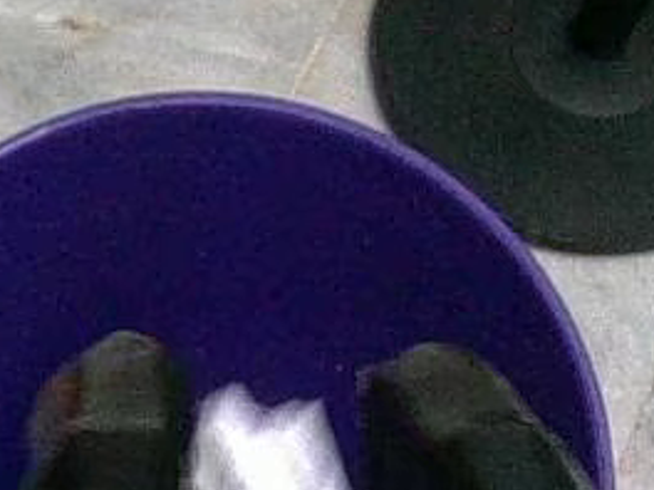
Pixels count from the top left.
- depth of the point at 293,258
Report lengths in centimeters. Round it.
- 44 cm
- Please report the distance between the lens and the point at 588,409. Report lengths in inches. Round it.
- 14 in
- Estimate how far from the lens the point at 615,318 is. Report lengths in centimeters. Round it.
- 68 cm
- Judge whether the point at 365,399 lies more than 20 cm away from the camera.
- no
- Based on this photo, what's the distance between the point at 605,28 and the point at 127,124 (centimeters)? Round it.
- 42 cm
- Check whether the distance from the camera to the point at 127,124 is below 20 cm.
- no
